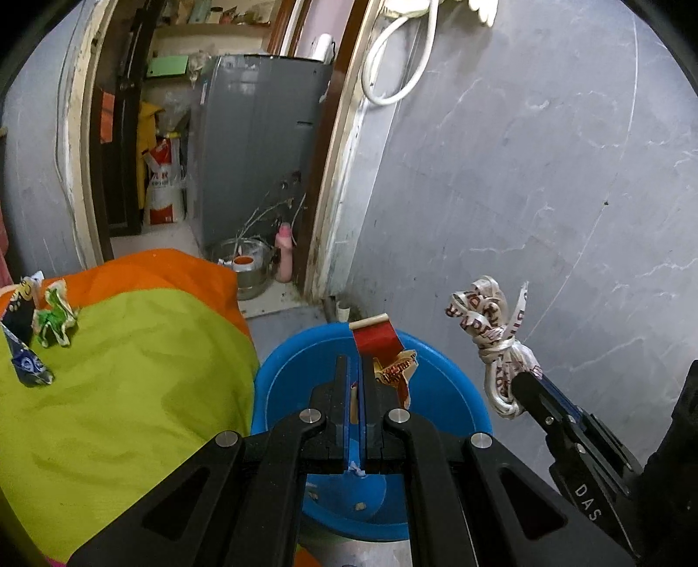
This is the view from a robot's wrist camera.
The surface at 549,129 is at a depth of 0.33 meters.
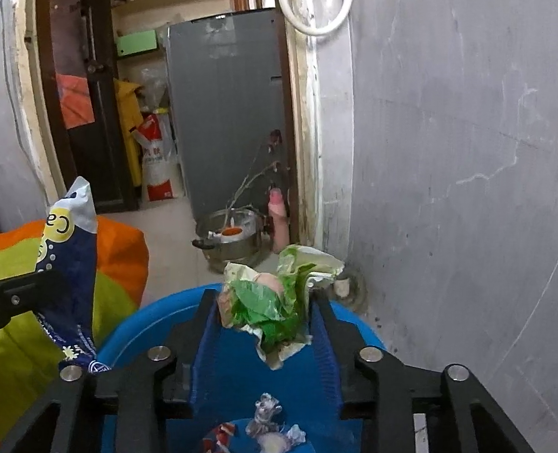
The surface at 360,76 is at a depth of 0.64 meters.
